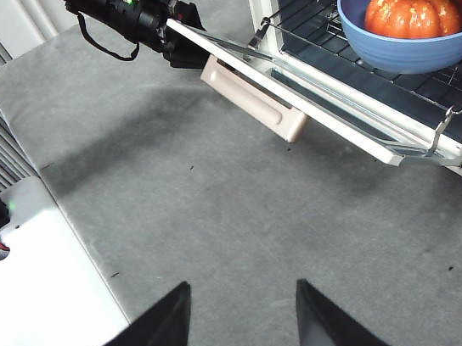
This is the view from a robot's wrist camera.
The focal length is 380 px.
Tell me how the hand must move, in its own frame, to be at the blue bowl at (405, 52). Use centimetres. Answer in JSON. Use signs: + is right and down and forward.

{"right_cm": 13.6, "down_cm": -7.2, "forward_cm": 23.8}

Which direction, left or right, aligns the end effector with the pumpkin at (414, 17)? Answer in JSON.

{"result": "right"}

Distance from the jaw tips to the pumpkin at (414, 17) along the approach axis, in centimetres? Answer in JSON.

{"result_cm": 25.1}

